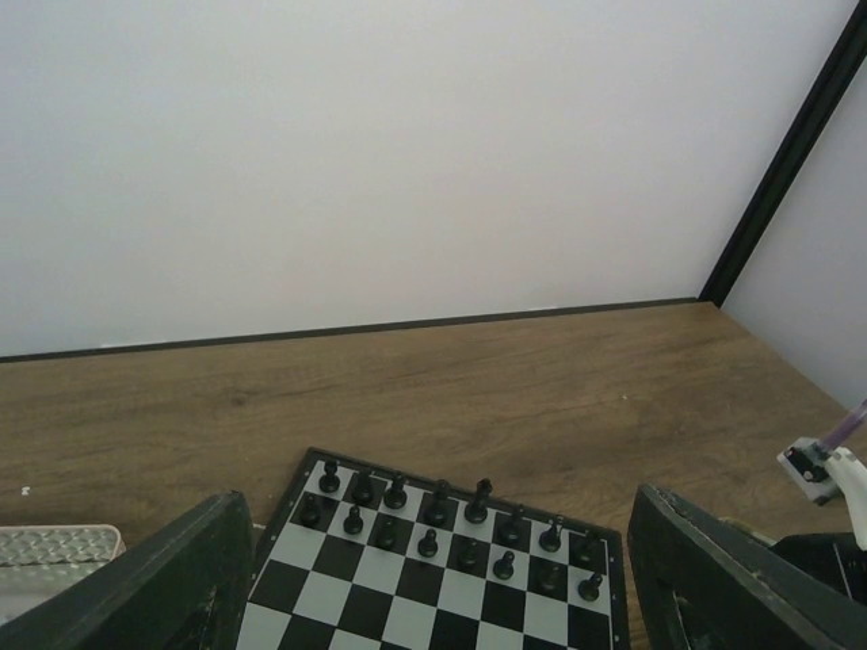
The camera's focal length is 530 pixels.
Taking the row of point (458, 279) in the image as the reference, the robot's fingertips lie below it.
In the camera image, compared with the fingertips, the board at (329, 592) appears lower.
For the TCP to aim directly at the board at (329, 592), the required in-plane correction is 7.8 centimeters to the left and 25.3 centimeters down.
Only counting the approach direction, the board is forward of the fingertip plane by 18.8 centimeters.
